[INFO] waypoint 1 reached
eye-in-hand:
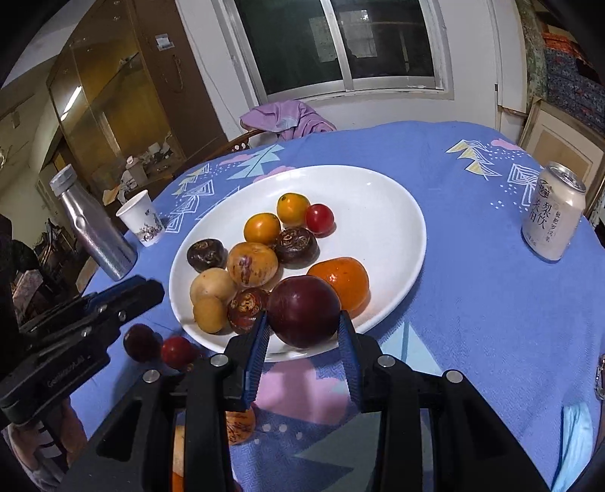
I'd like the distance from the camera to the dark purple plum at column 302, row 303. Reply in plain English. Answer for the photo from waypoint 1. From the lens, the dark purple plum at column 302, row 303 is about 107 mm away.
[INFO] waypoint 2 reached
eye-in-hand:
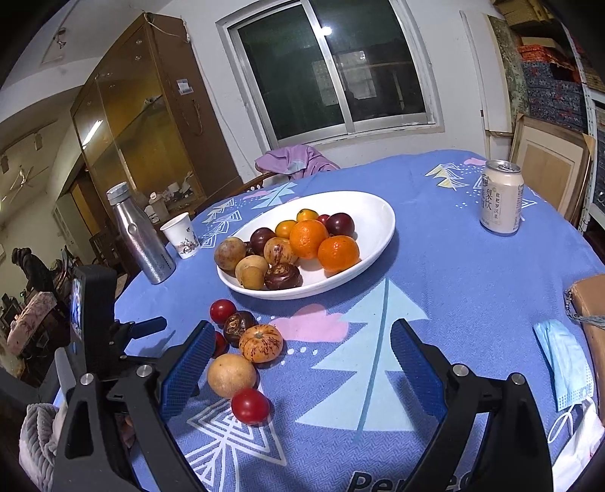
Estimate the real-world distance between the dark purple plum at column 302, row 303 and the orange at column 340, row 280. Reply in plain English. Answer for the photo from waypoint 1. The direct distance between the dark purple plum at column 302, row 303 and the orange at column 340, row 280 works out to 45 mm.
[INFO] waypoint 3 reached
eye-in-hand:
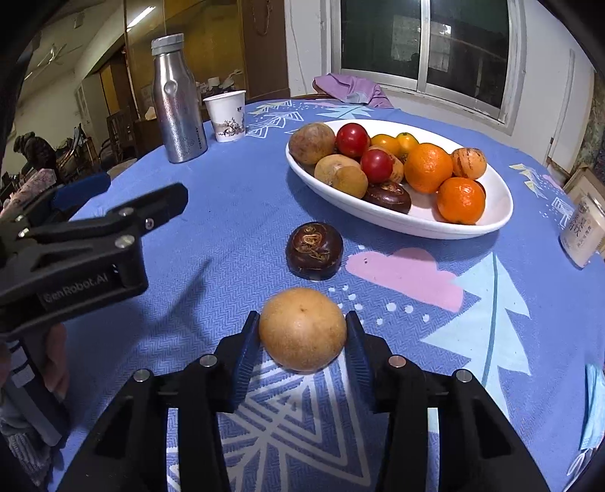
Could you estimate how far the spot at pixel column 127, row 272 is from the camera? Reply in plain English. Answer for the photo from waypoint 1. The camera is separated from the spot at pixel column 127, row 272 by 317 mm.
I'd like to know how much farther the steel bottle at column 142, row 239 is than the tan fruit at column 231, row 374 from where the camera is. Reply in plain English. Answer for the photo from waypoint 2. The depth of the steel bottle at column 142, row 239 exceeds that of the tan fruit at column 231, row 374 by 201 mm.
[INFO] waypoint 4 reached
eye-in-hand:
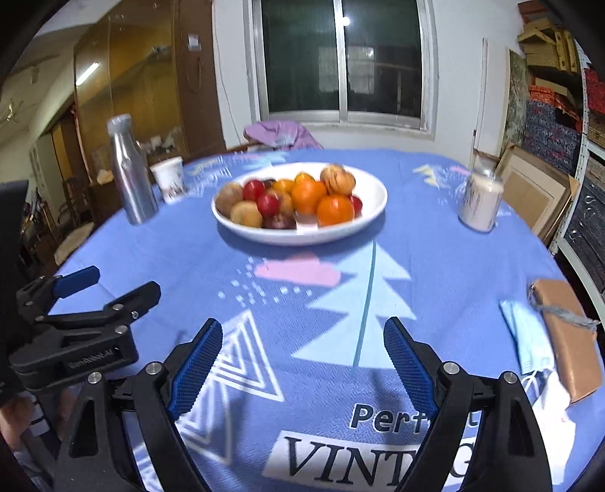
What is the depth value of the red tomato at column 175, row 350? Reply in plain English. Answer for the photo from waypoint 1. The red tomato at column 175, row 350 lies at roughly 163 mm from the camera.
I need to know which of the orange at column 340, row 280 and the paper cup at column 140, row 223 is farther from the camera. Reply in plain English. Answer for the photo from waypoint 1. Of the orange at column 340, row 280 and the paper cup at column 140, row 223, the camera is farther from the paper cup.
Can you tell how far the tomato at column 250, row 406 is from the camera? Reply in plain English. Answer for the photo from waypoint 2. Relative to the camera, the tomato at column 250, row 406 sits at a depth of 148 mm.
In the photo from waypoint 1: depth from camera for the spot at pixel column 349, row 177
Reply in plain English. From where the picture was taken, the spot at pixel column 349, row 177 is about 269 mm away.
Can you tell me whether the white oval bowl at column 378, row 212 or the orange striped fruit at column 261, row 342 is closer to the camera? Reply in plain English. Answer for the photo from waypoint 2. When the white oval bowl at column 378, row 212 and the orange striped fruit at column 261, row 342 are compared by distance to the camera, the closer is the orange striped fruit.
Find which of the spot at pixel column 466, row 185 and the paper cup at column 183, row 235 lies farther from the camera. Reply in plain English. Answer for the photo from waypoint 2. Comparing how far the spot at pixel column 466, row 185 and the paper cup at column 183, row 235 are from the camera, the farther is the paper cup at column 183, row 235.
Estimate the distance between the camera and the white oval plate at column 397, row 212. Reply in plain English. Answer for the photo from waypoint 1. The picture puts the white oval plate at column 397, row 212 at a depth of 214 mm.
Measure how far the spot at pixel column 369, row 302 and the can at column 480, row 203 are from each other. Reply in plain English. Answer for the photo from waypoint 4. Going straight from the spot at pixel column 369, row 302 to the can at column 480, row 203 covers 240 mm.
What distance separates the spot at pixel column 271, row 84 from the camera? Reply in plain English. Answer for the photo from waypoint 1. Measured from the camera, the spot at pixel column 271, row 84 is 1148 mm away.
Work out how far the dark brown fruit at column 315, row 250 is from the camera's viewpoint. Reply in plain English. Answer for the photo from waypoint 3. From the lens, the dark brown fruit at column 315, row 250 is about 147 mm away.
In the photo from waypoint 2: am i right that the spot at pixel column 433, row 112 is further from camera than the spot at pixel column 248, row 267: yes
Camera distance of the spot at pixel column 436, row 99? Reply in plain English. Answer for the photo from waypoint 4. The spot at pixel column 436, row 99 is at a depth of 992 mm.
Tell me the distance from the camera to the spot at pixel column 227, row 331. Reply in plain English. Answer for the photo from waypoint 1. Measured from the camera, the spot at pixel column 227, row 331 is 170 mm away.
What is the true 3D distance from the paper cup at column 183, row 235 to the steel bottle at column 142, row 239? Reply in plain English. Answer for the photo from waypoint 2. The Euclidean distance from the paper cup at column 183, row 235 to the steel bottle at column 142, row 239 measures 91 mm.
